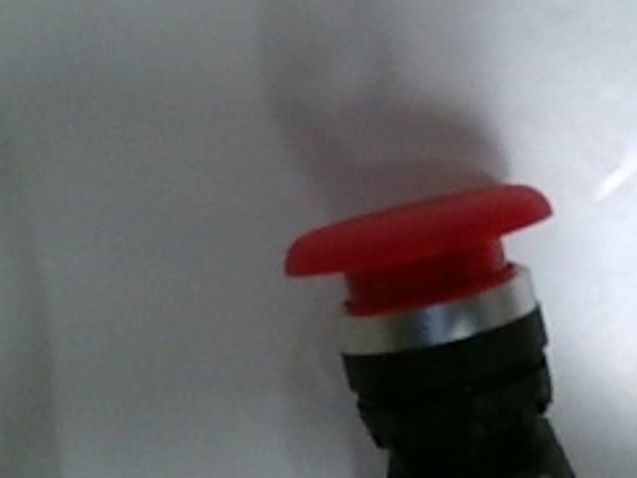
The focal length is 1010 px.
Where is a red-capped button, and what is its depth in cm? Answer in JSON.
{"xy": [432, 252], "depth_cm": 14.2}
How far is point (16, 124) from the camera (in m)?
0.16
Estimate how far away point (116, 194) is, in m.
0.16
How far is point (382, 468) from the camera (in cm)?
16.9
